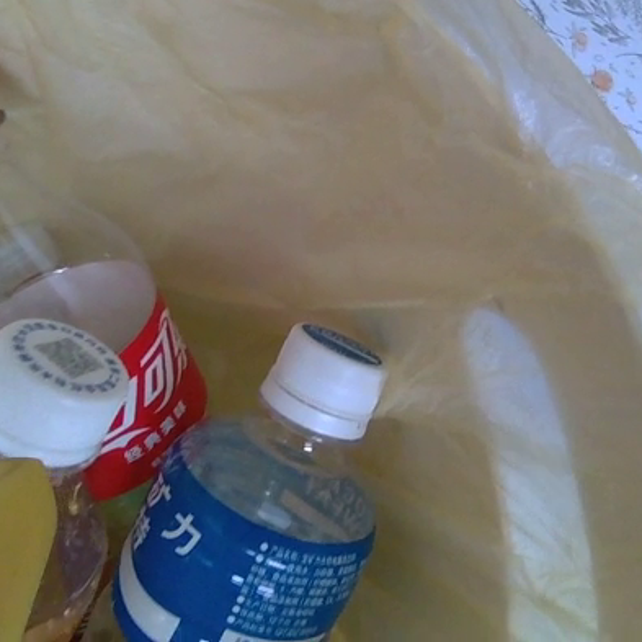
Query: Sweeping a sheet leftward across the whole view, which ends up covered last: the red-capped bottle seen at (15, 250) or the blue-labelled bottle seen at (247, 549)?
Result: the red-capped bottle
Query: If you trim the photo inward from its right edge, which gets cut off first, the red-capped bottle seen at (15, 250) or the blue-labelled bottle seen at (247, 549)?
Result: the blue-labelled bottle
